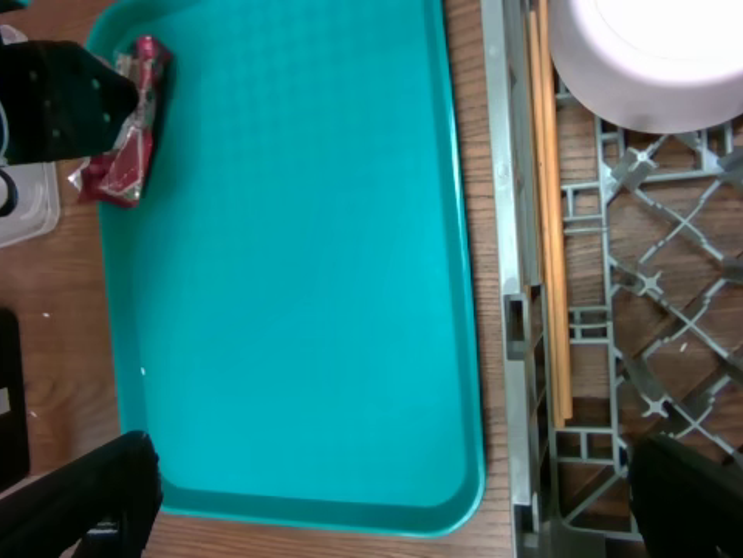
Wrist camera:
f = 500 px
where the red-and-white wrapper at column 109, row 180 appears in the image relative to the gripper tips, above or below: above
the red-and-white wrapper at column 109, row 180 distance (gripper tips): 39.3 centimeters
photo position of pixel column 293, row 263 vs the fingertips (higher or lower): higher
